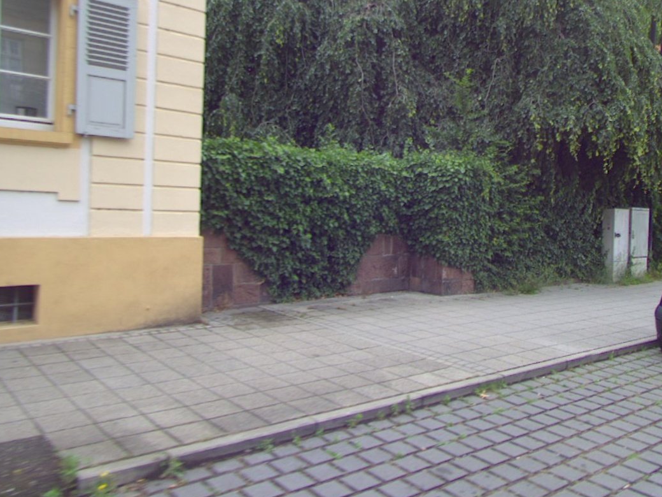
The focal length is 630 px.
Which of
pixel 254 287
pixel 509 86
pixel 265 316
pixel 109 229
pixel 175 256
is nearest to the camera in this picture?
pixel 109 229

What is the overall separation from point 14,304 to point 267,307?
119 inches

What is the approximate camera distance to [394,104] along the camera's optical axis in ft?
33.7

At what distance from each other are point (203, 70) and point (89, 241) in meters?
2.11

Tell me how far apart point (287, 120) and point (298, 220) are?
158 inches

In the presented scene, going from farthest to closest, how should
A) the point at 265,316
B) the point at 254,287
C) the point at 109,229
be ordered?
the point at 254,287
the point at 265,316
the point at 109,229

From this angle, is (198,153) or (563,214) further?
(563,214)

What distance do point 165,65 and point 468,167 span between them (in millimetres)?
4721

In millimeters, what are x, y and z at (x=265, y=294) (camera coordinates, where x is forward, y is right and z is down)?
(8260, -852, 575)

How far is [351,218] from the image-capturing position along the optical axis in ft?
29.2

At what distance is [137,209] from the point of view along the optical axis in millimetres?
6481

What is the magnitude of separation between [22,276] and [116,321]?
0.98 meters

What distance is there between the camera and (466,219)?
9529 mm

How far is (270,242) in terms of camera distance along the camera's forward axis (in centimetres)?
809

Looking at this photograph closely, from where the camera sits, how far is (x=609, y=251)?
12326 millimetres

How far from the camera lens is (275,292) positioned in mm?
8324

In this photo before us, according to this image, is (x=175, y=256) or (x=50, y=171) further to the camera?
(x=175, y=256)

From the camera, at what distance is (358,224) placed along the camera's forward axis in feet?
29.7

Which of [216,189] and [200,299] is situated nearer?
[200,299]

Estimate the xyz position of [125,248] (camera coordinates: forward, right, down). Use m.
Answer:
(6.40, -2.05, 0.00)

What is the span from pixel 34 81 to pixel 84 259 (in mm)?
1870

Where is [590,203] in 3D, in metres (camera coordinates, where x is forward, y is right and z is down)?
(11.97, 4.99, -0.83)

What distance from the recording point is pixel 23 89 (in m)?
6.41
